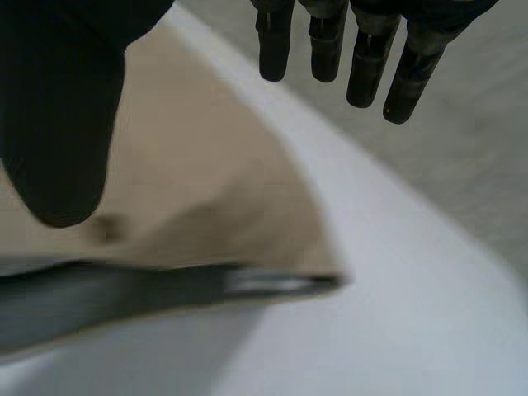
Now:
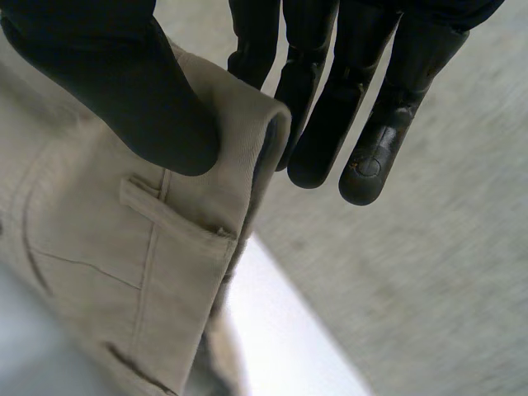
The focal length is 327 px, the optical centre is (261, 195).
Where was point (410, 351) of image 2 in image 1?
[515, 186]
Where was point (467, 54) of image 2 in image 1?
out of view
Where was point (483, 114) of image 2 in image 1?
out of view
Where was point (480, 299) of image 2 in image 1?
out of view
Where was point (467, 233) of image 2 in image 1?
out of view
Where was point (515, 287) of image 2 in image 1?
out of view
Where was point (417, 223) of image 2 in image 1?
[512, 24]
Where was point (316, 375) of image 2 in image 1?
[407, 228]
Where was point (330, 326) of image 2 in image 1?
[412, 182]
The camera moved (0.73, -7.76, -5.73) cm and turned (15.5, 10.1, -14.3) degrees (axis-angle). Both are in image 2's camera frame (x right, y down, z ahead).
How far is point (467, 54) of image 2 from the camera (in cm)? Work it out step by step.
In image 1: out of view, so can't triangulate
Depth by eye ~ 61.1 cm
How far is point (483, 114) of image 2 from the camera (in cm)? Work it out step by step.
In image 1: out of view, so can't triangulate
Depth by eye ~ 60.2 cm
